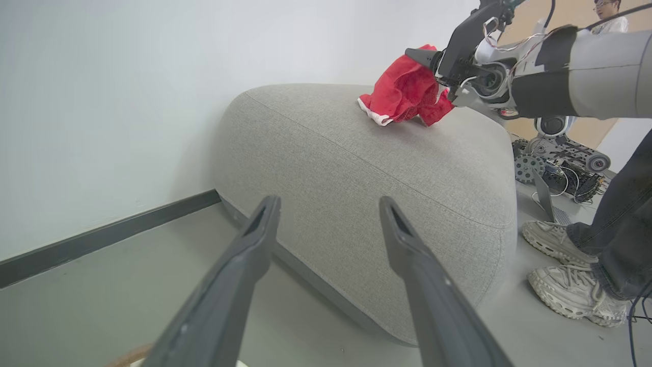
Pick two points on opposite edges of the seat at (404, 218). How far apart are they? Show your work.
Real size ≈ 53.6 cm
Opposite edges: (212, 175), (516, 244)
Size in the image = √((516 − 212)² + (244 − 175)²) = 312 px
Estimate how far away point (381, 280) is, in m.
0.359
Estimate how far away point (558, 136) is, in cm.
125.9
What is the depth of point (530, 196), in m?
1.180
